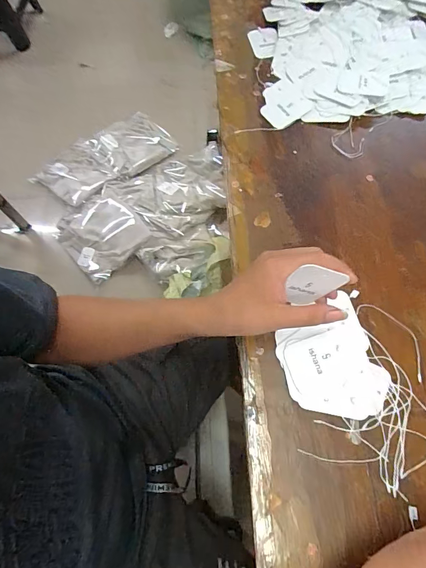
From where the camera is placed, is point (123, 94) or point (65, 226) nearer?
point (65, 226)

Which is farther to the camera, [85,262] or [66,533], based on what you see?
[85,262]

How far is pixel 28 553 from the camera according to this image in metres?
0.269

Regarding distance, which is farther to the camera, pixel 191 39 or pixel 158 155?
pixel 191 39

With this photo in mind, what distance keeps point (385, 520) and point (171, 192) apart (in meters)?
1.098

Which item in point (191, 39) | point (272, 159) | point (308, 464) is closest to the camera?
point (308, 464)

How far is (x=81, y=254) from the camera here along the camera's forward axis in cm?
123.9

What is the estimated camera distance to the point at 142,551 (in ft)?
1.443

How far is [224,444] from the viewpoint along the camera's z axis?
3.406 feet

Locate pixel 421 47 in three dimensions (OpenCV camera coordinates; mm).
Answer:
(314, -356, 534)

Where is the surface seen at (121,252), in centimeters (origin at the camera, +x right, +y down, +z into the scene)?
(-31.4, -10.8, 121.7)

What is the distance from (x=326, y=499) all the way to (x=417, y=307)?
233mm

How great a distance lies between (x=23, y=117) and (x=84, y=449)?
1916 mm

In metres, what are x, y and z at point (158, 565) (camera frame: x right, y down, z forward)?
(-0.069, 0.352, 0.443)

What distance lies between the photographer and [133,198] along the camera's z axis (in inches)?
50.74

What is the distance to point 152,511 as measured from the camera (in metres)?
0.460

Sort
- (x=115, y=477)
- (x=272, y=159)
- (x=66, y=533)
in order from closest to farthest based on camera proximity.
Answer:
1. (x=66, y=533)
2. (x=115, y=477)
3. (x=272, y=159)

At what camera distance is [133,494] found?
0.434 m

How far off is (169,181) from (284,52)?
0.762 metres

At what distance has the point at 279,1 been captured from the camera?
2.036 ft

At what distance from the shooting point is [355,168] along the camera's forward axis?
1.619ft

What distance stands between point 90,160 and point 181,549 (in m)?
1.315

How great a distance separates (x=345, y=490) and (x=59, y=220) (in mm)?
1253
